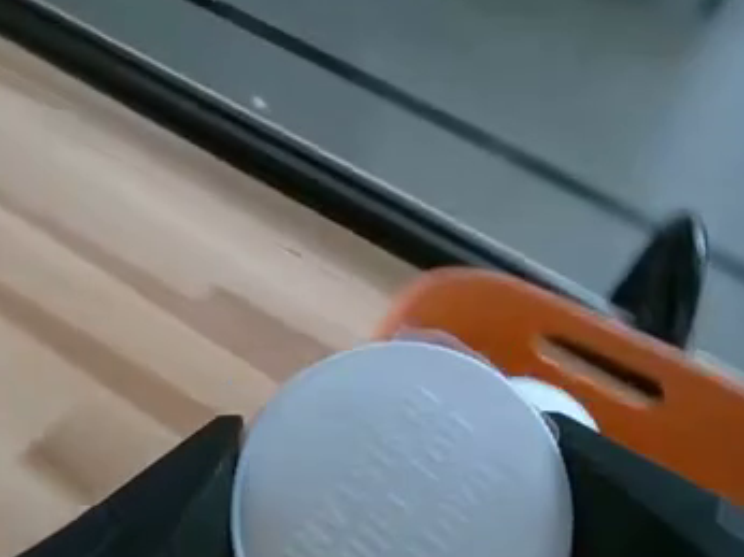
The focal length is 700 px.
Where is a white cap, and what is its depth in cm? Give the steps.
Pixel: (401, 497)
Opposite edges: (233, 518), (570, 518)
Apparent size = 570 − 233 = 337 px
Actual size ≈ 4.3 cm
Distance = focal length × actual size ÷ apparent size = 700 × 4.3 ÷ 337 = 8.9 cm
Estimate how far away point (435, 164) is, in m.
1.722
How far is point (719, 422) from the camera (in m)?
0.238
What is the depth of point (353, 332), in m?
0.327
